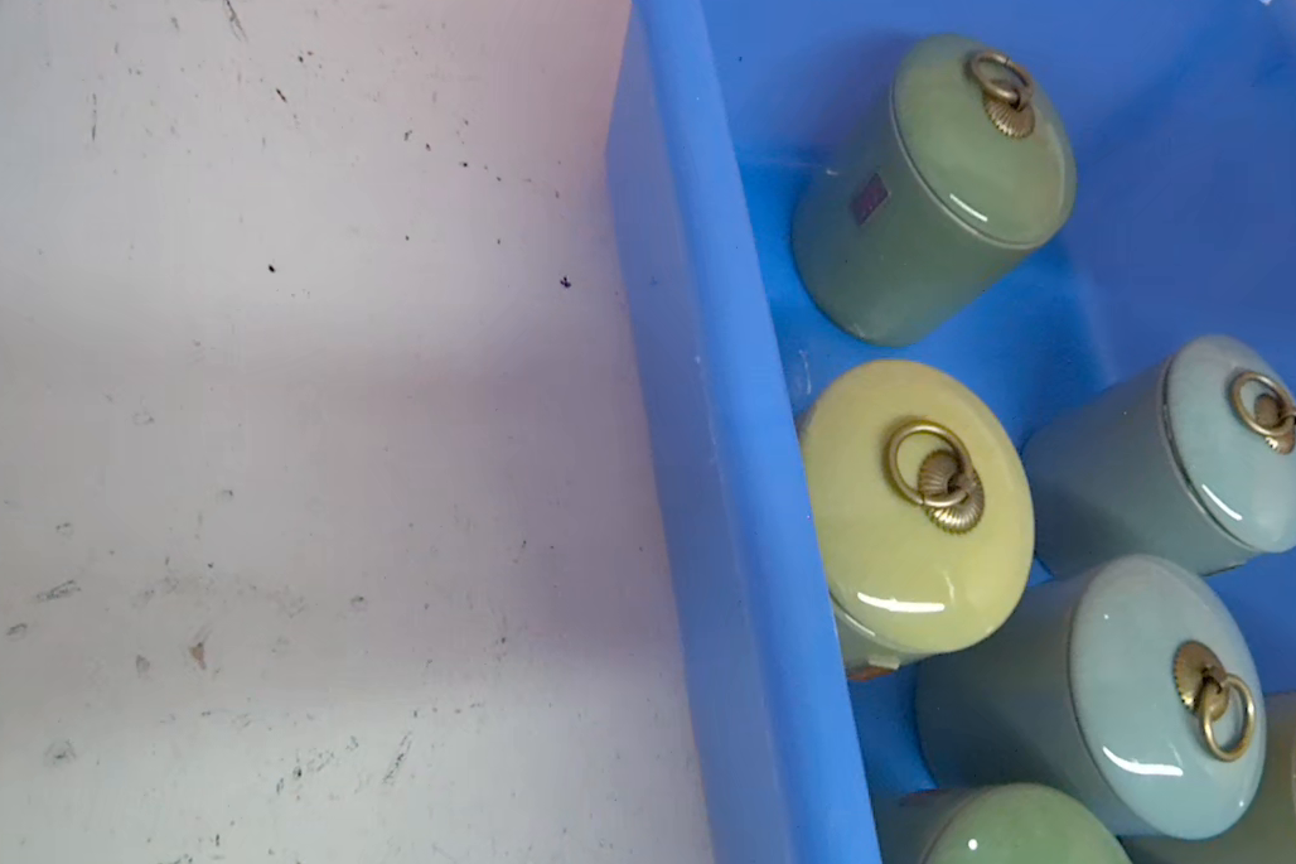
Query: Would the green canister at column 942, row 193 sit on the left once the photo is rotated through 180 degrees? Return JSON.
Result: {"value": "yes"}
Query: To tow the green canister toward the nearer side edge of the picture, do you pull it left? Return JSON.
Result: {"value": "no"}
